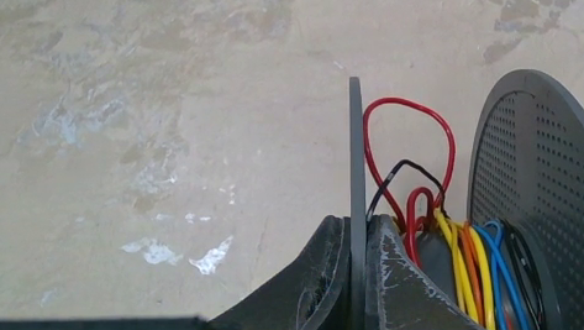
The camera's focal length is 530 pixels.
> How far does pixel x=129, y=57 lie from the point of view of this shot?
42.2 centimetres, roughly.
> how far away is pixel x=129, y=57 from pixel x=575, y=298
36.5 centimetres or so.
> How far does pixel x=582, y=22 lie from the point of view of this shot?
Pixel x=582, y=22 sits about 35.8 centimetres away.
> Let me know whether pixel x=456, y=262 is farther from the camera than 10 centimetres.
Yep.
> What's the distance to pixel x=88, y=147 from the camera position?
Approximately 40.7 centimetres.
> Calculate the distance from pixel x=88, y=147 to pixel x=582, y=22.
About 37.1 centimetres, straight-line.
